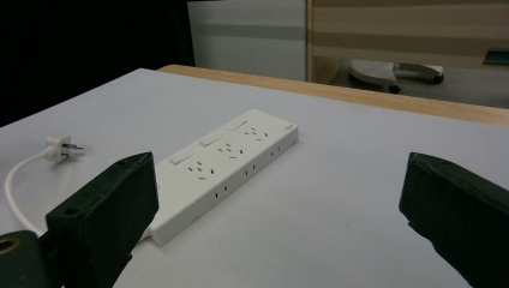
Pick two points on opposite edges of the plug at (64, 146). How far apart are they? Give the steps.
Actual span ≈ 3.3 cm
Opposite edges: (64, 136), (64, 159)
Span in the image = 159 − 136 = 23 px
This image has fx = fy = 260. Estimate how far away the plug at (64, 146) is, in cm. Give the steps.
Depth = focal length × actual span ÷ span in the image = 260 × 3.3 ÷ 23 = 37.3 cm
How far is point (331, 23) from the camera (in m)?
1.392
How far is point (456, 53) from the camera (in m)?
1.199
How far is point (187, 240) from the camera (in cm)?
24.5
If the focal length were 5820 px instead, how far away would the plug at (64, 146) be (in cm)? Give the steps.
Depth = focal length × actual span ÷ span in the image = 5820 × 3.3 ÷ 23 = 835.0 cm
